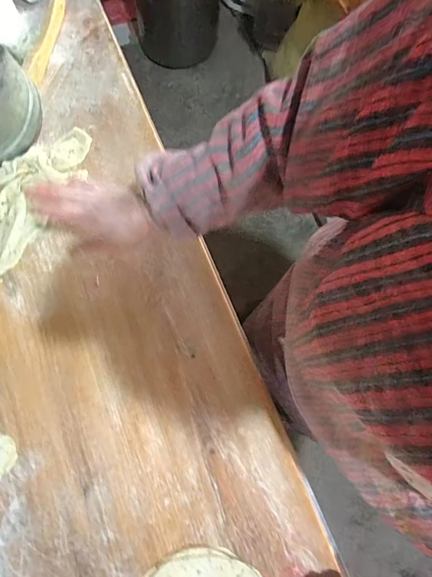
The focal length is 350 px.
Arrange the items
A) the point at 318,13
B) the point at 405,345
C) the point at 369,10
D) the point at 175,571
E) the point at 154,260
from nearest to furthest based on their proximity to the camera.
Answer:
the point at 405,345, the point at 369,10, the point at 175,571, the point at 154,260, the point at 318,13

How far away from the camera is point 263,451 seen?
17.62 inches

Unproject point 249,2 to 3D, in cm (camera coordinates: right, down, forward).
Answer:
(14.5, -139.6, 188.7)

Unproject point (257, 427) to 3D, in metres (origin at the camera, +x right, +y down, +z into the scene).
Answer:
(0.052, 0.188, 0.457)

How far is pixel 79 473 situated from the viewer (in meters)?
0.42

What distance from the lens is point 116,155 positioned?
0.57 m

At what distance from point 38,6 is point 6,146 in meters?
0.33

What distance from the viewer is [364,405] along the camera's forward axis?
21.4cm

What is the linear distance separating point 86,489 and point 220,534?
0.18 meters

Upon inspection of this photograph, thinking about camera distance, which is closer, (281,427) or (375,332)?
(375,332)

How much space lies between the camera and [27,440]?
0.43 m

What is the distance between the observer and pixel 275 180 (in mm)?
381

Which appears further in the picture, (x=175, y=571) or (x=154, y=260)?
(x=154, y=260)

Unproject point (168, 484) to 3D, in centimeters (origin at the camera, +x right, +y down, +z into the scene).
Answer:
(-6.5, 25.8, 42.9)

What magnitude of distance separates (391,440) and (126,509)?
1.202ft

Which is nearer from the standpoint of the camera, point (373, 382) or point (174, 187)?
point (373, 382)

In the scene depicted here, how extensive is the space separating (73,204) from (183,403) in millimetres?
295

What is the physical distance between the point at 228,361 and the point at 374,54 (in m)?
0.35

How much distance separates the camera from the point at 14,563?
1.272ft

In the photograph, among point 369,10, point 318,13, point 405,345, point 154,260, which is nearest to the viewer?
point 405,345

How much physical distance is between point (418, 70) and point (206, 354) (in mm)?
371

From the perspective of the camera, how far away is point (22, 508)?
0.41 metres

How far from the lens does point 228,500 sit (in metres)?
0.43
